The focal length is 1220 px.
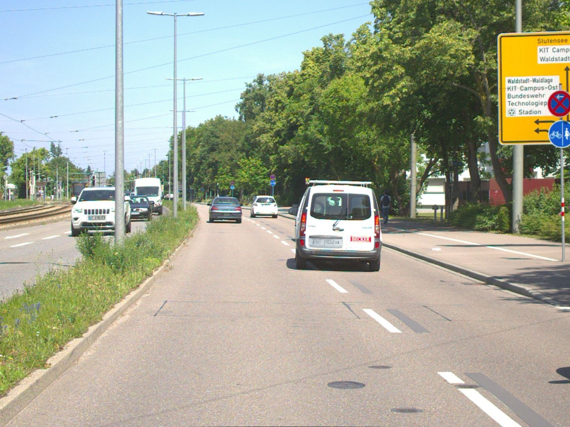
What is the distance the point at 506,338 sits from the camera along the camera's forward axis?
42.1 feet

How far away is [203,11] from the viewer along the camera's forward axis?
161 ft

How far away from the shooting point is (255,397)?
29.3ft

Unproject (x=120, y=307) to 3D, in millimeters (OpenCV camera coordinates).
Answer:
(-1953, 1113, 14527)

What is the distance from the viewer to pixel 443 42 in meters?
43.8

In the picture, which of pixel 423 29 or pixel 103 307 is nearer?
pixel 103 307

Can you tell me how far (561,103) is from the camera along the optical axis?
26.8 meters

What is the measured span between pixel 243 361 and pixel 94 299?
13.6 ft

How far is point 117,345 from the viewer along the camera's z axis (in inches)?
467

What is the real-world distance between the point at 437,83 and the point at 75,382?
42284 mm

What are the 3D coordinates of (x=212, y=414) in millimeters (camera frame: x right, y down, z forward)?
(-491, 1355, 8288)

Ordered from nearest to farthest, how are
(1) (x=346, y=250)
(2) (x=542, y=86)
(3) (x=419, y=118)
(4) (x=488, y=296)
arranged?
(4) (x=488, y=296) < (1) (x=346, y=250) < (2) (x=542, y=86) < (3) (x=419, y=118)

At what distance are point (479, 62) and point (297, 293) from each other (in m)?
27.1

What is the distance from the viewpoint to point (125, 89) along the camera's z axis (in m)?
21.7

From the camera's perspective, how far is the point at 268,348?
11.6 meters

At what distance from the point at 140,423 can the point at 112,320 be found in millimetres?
5314

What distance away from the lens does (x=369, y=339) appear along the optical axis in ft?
41.0

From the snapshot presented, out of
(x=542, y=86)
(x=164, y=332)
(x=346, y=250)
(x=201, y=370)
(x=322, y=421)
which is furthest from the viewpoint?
(x=542, y=86)

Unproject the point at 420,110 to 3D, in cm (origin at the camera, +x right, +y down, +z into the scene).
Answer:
(557, -421, 5001)

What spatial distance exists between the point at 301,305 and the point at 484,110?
36163mm

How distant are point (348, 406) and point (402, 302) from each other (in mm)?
8603

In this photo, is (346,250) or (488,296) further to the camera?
(346,250)

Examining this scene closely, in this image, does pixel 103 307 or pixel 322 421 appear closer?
pixel 322 421
